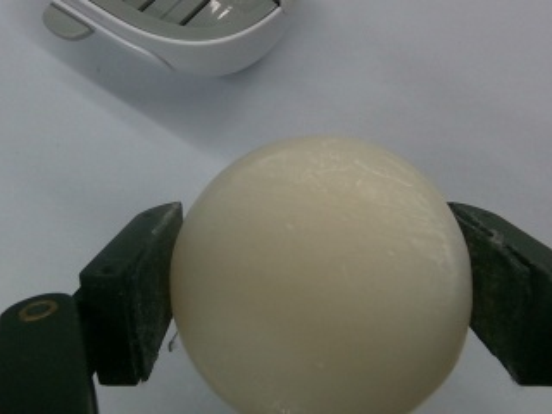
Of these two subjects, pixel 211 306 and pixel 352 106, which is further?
pixel 352 106

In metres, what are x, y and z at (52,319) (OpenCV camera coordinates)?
(-0.036, 0.018, 0.061)

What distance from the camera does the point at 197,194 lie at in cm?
16.9

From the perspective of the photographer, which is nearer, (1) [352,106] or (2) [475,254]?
(2) [475,254]

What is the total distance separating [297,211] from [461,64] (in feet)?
0.443

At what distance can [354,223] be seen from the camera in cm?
7.6

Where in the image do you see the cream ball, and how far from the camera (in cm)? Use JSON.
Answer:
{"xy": [321, 276], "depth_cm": 7.6}

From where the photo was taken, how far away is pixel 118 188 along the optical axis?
17.3 centimetres

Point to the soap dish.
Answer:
[176, 30]

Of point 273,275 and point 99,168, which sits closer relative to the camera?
point 273,275

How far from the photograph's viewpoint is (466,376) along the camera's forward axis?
0.484 feet

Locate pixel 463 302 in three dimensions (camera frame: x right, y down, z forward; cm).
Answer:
(3.9, 2.0, 7.8)

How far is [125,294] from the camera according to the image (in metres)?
0.066

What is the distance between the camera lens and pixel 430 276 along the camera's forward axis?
0.076 m

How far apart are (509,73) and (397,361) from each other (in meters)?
0.149

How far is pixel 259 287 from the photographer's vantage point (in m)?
0.078

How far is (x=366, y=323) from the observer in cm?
7.5

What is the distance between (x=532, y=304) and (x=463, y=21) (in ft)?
0.491
